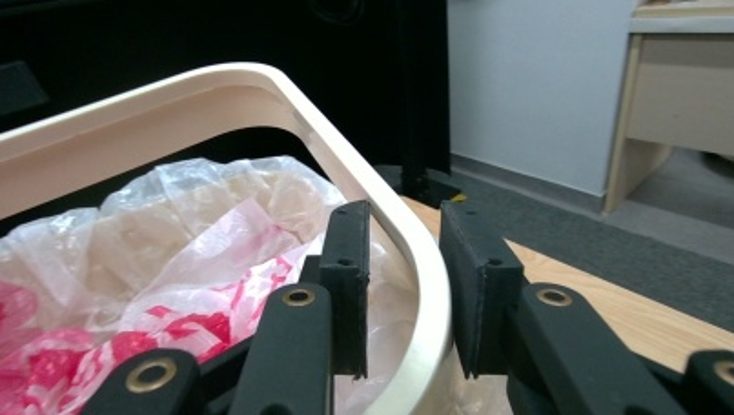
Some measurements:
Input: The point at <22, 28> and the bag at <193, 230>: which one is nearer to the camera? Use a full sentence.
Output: From the camera's viewpoint, the closer of the point at <22, 28> and the bag at <193, 230> is the bag at <193, 230>.
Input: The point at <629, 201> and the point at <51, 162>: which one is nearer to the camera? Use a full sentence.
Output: From the camera's viewpoint, the closer of the point at <629, 201> and the point at <51, 162> is the point at <51, 162>.
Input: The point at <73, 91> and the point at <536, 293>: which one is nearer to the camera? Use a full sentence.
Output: From the camera's viewpoint, the closer of the point at <73, 91> and the point at <536, 293> is the point at <536, 293>.
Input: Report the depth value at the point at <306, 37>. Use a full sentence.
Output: Looking through the camera, the point at <306, 37> is about 1413 millimetres away.
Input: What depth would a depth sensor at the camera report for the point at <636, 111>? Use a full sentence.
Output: The camera sees the point at <636, 111> at a depth of 1281 millimetres.
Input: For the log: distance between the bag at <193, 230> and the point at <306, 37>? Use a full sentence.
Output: Measured point to point, the bag at <193, 230> and the point at <306, 37> are 1374 millimetres apart.
